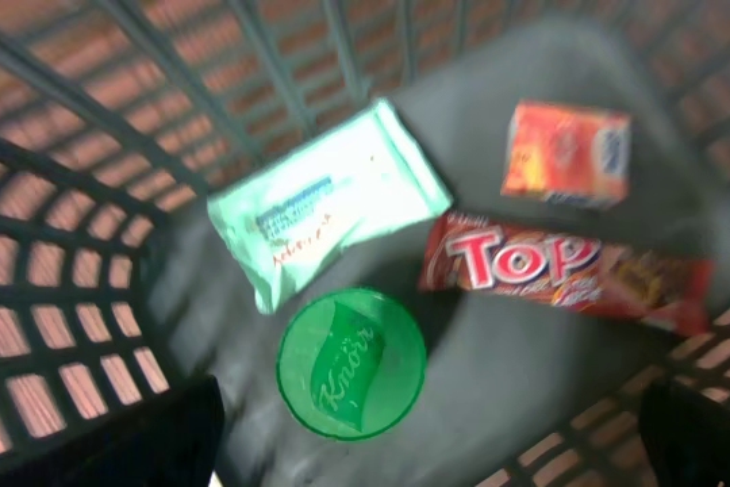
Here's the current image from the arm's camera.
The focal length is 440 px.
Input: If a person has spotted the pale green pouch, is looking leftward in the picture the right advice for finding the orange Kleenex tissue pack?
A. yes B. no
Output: B
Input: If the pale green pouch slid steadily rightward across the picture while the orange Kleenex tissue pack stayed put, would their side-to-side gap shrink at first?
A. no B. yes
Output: B
